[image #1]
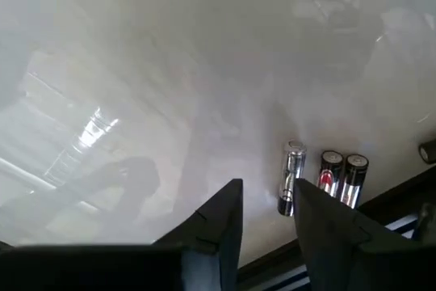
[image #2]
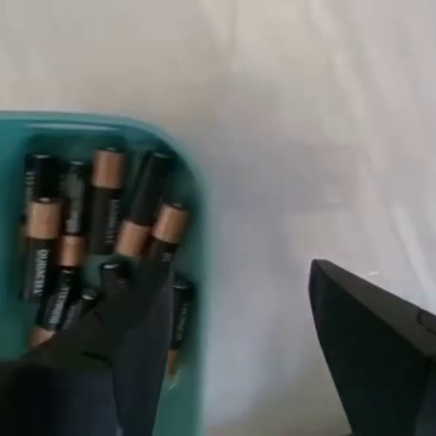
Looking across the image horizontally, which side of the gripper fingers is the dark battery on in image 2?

Left

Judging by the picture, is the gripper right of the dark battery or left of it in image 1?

Left

